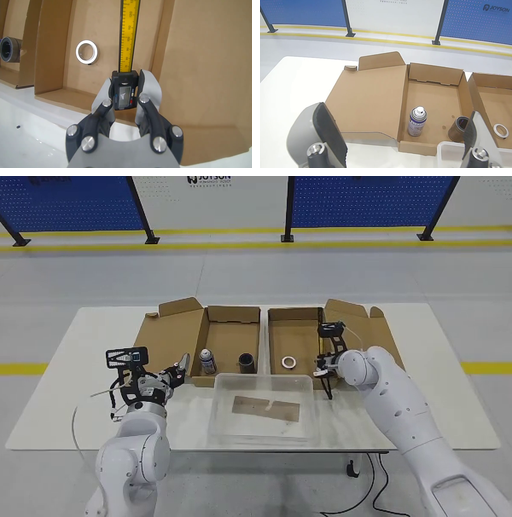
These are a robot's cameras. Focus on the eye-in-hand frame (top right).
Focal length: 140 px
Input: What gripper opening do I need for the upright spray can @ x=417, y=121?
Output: 4.0 cm
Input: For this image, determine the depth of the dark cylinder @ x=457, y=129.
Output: 38.0 cm
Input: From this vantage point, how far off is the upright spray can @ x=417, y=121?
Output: 35.7 cm
